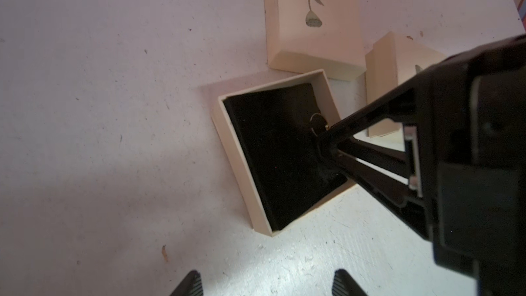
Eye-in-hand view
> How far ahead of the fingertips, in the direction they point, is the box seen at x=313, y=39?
0.139 meters
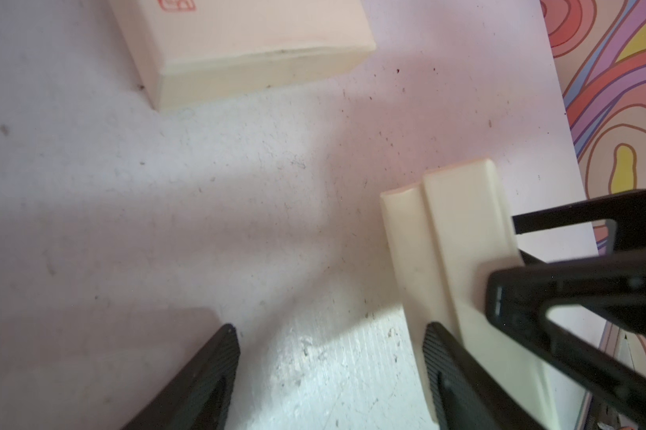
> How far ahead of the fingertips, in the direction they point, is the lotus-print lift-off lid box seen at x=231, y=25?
0.027 meters
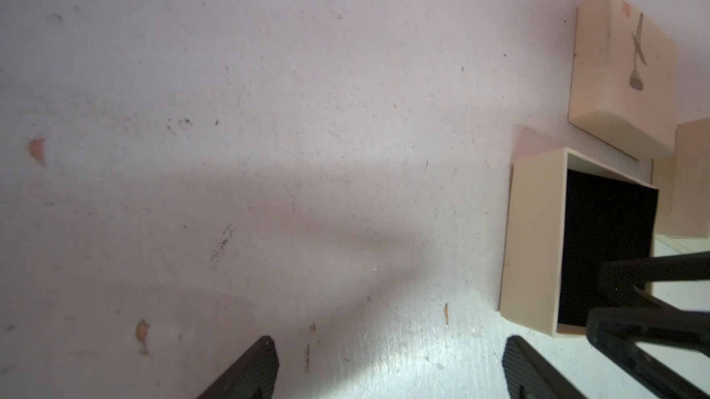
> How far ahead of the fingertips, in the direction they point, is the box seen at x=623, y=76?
0.134 meters
